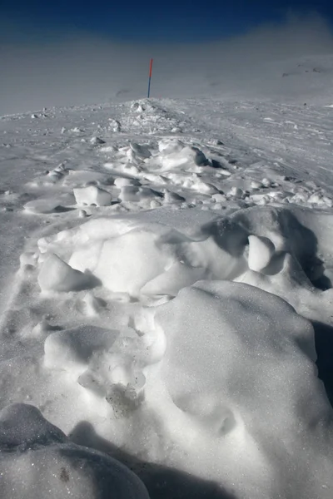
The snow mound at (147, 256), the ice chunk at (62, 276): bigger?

The snow mound is bigger.

